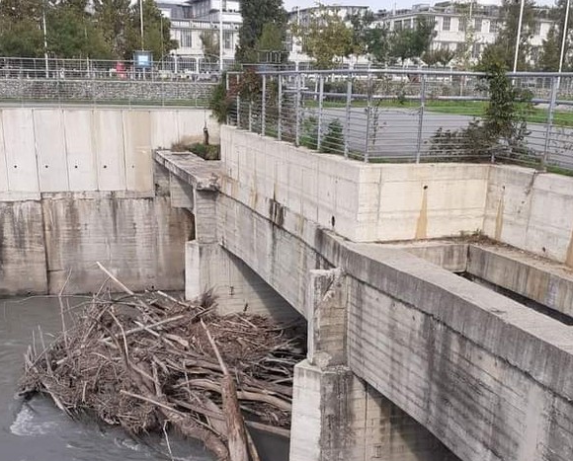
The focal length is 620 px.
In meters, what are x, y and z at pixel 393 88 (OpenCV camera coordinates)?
(2.62, -3.49, 15.20)

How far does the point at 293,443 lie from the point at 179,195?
12.8 m

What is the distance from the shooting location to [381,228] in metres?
9.65

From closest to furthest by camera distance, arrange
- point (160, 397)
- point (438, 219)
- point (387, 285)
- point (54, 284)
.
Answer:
point (387, 285), point (438, 219), point (160, 397), point (54, 284)

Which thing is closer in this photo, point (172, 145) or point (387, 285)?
point (387, 285)

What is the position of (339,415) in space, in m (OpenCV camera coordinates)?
(0.79, 2.76, 9.40)

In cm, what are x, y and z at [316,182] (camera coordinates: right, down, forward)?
(53, -85, 1094)

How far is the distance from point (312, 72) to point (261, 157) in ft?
10.9

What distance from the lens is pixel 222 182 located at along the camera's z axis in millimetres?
16487

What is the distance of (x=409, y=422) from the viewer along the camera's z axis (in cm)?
968

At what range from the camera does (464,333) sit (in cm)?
687

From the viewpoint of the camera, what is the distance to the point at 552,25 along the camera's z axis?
5432cm

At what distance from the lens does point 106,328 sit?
1464cm

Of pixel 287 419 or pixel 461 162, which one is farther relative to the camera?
pixel 287 419

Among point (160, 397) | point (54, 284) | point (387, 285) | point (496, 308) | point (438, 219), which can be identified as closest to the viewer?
point (496, 308)

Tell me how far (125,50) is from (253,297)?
40584mm

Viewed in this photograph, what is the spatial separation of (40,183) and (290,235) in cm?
1399

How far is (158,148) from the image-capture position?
23.6 m

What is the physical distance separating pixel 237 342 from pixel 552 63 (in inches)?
1516

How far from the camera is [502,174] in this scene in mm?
9826

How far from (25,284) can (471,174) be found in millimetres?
17863

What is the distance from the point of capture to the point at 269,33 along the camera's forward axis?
44064mm
